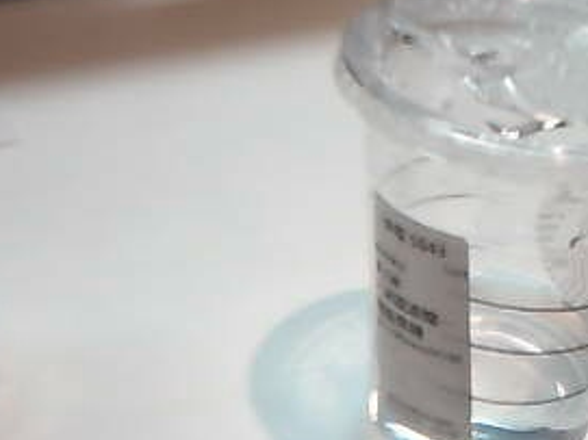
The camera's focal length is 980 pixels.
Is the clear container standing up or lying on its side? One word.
Standing
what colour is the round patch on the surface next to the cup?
It's light blue.
In this picture, how far from the camera is pixel (113, 410), in cm?
30.4
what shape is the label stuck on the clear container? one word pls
Rectangular
